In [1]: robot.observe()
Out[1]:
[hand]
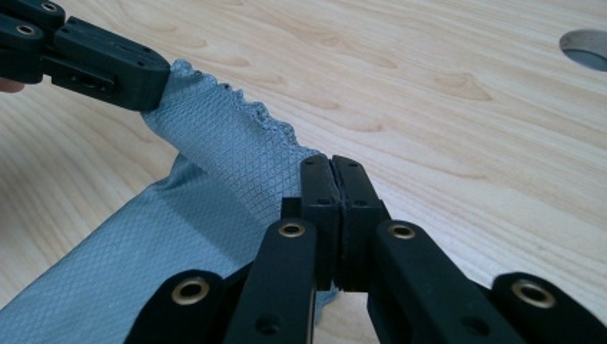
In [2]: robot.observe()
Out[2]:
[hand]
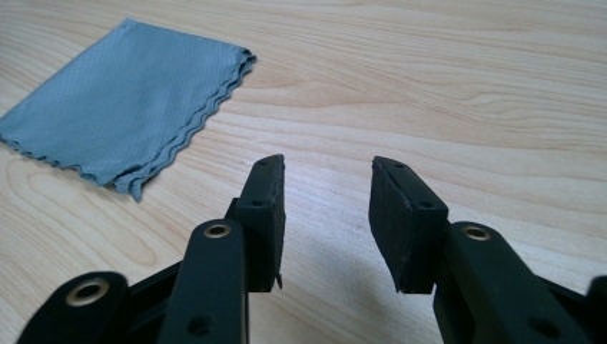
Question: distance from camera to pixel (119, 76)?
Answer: around 21.3 cm

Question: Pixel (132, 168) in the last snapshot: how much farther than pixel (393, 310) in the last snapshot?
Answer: around 4.7 cm

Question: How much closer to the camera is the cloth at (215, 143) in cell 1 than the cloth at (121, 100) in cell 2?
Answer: 8.8 cm

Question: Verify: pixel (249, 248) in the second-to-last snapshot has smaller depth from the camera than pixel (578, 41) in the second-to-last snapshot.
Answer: yes

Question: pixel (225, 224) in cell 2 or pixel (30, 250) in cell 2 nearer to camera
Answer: pixel (225, 224) in cell 2

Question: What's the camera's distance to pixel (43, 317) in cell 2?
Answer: around 5.2 cm

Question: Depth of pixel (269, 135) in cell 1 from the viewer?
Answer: around 10.4 cm

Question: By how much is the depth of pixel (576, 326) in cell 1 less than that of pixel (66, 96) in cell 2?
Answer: 15.8 cm

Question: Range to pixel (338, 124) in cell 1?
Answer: around 20.2 cm

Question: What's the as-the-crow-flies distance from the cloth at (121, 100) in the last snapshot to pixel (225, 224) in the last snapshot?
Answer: around 17.1 cm

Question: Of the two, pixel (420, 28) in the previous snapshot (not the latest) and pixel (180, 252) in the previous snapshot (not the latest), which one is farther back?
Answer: pixel (420, 28) in the previous snapshot (not the latest)

